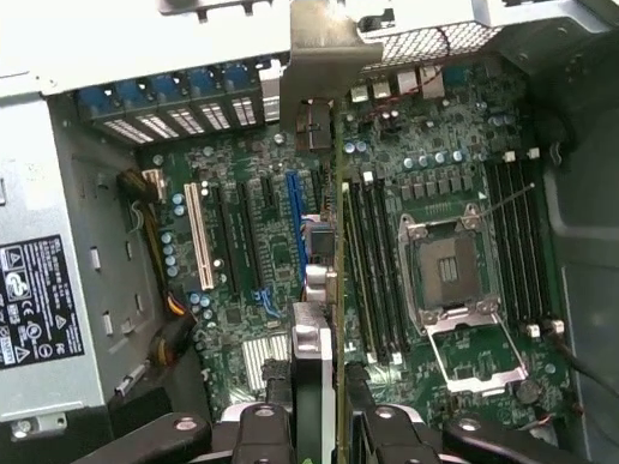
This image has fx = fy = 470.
Q1. Does the gap between the lens and the spot at (90, 66) exceed 57 cm?
A1. No.

Q2. Which object lies further away from the lens, the spot at (35, 228) or the spot at (110, 276)?
A2. The spot at (110, 276).

Q3. How far does the camera sit from the spot at (274, 70)? Round it.
A3. Roughly 28 cm.

Q4. Looking from the camera, how much further away is the spot at (170, 139) than the spot at (100, 359)? Round it.
A4. Roughly 13 cm.

Q5. From this vantage point, how far off is the spot at (139, 136)? Round it.
A5. Roughly 34 cm.

